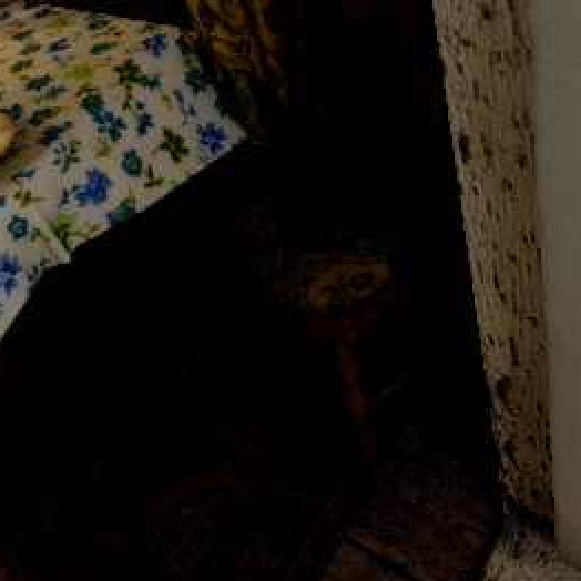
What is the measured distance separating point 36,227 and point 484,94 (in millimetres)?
1072

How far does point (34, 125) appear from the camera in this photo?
1.64 metres

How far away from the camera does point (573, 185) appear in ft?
2.61

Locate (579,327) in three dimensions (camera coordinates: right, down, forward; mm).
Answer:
(400, 43, 981)

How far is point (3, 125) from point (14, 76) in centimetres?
31

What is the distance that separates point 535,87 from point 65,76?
4.52 ft

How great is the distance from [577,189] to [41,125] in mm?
1258

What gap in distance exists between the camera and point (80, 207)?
5.35 ft

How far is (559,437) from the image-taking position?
1228mm

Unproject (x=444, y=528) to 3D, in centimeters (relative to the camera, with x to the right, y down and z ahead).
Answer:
(36, 51, 172)

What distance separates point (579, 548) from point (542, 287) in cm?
76

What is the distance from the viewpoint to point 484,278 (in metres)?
1.08

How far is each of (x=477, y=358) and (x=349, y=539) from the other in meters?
0.52

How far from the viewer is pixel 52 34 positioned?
77.5 inches

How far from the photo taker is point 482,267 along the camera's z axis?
3.49 ft

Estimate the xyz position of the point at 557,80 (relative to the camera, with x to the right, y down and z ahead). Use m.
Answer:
(0.28, -0.22, 0.70)

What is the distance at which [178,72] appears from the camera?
1827 mm

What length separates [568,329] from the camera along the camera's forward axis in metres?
1.00
